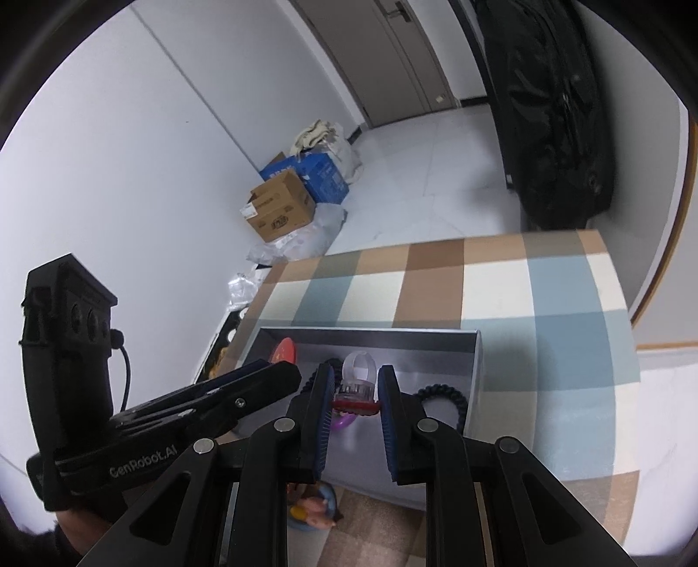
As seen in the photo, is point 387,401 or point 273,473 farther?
point 387,401

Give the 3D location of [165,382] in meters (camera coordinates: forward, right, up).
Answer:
(0.810, -0.732, -0.304)

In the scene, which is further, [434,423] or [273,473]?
[434,423]

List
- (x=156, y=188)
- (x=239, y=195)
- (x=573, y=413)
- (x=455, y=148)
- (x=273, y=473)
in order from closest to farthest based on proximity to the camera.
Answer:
(x=273, y=473)
(x=573, y=413)
(x=156, y=188)
(x=239, y=195)
(x=455, y=148)

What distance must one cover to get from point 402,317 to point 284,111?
1712 millimetres

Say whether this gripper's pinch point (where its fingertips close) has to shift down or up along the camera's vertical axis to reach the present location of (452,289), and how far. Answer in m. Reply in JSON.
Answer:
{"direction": "up", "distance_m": 0.049}

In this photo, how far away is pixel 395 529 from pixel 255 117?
5.467ft

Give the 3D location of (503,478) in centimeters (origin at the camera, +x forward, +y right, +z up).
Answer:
(5.2, 3.9, -4.6)

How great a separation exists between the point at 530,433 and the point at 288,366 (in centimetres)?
15.8

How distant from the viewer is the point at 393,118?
1.983m

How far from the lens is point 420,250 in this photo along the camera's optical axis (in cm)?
28.5

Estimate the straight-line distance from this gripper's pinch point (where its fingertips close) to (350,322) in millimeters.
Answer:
141

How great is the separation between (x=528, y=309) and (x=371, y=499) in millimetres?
188

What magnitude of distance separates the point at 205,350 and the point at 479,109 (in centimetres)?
240.2

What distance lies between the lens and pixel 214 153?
973mm

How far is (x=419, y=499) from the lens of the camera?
0.450ft

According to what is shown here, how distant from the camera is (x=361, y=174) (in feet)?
4.963

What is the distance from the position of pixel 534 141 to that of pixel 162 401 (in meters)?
0.486

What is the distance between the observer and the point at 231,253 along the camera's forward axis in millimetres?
1095

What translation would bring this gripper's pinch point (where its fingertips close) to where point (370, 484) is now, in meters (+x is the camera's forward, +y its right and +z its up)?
(0.030, 0.009, -0.091)

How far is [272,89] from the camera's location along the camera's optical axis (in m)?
1.227

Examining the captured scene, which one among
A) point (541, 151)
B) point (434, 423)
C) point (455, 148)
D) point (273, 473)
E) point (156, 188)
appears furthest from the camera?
point (455, 148)

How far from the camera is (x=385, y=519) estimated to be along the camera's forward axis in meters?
0.139

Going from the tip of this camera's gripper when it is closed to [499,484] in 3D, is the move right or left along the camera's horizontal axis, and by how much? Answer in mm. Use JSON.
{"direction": "right", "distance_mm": 38}

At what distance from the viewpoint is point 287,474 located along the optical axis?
0.208ft

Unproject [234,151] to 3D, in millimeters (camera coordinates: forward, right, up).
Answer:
(1069, -594, 747)

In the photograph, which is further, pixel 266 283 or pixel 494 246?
pixel 266 283
